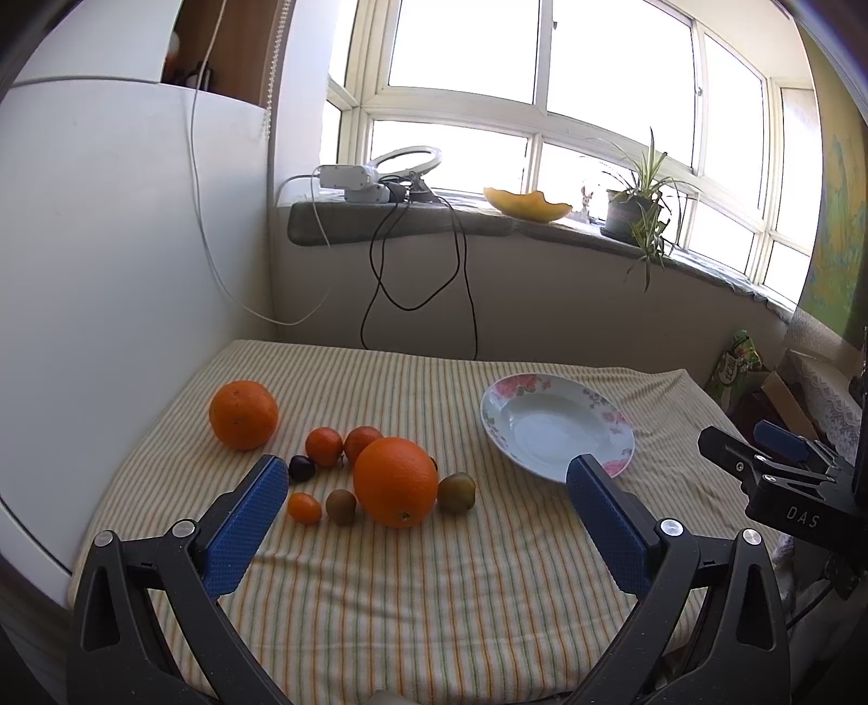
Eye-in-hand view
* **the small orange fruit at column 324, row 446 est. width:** 3.4 cm
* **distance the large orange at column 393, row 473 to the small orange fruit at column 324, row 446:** 8.9 cm
